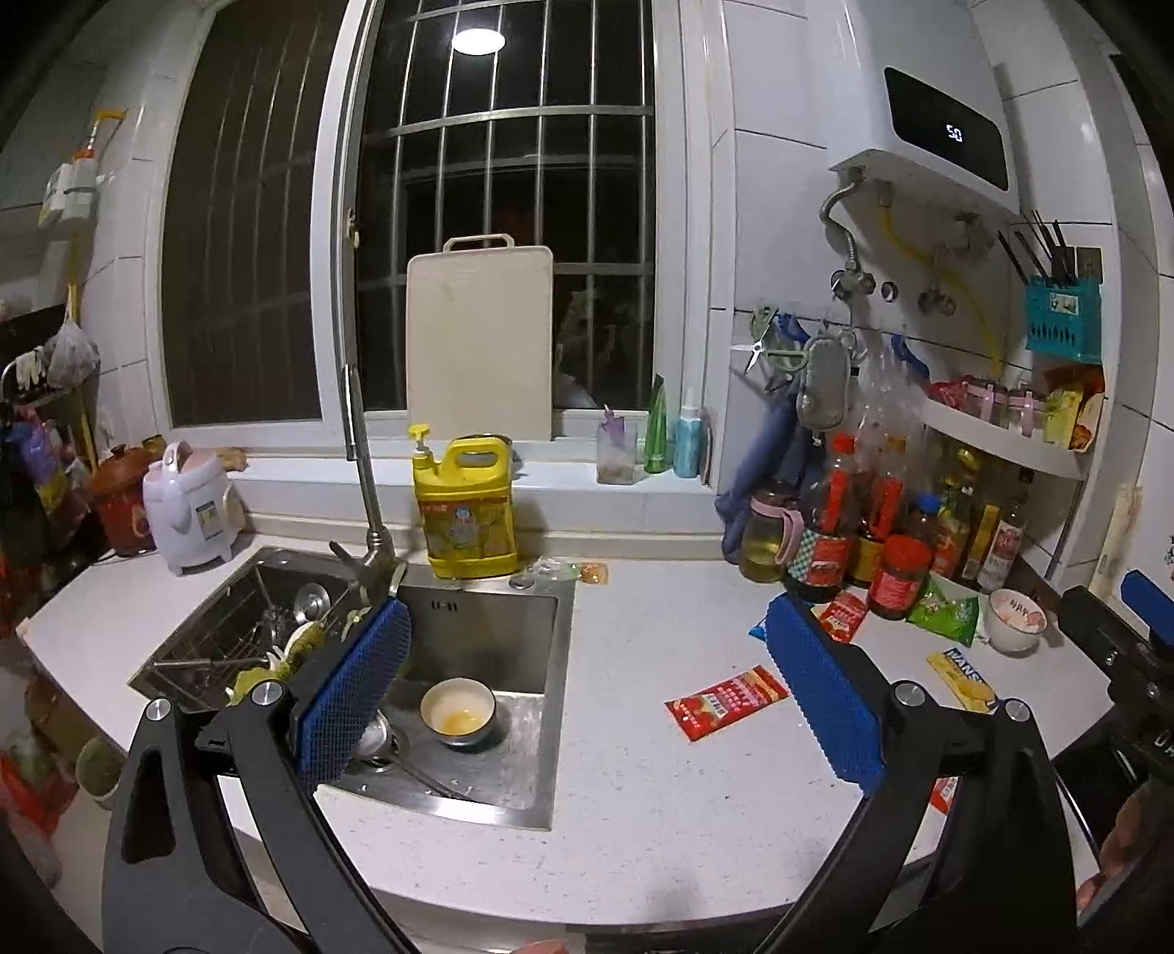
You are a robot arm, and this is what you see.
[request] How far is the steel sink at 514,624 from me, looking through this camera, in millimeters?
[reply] 670 mm
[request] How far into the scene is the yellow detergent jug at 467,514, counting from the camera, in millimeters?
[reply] 633 mm
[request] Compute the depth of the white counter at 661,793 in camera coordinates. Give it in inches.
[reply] 13.6 in
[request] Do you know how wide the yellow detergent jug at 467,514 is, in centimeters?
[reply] 14.0 cm
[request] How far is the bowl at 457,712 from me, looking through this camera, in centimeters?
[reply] 63.4 cm
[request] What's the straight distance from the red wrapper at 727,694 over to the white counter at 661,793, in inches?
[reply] 5.9 in
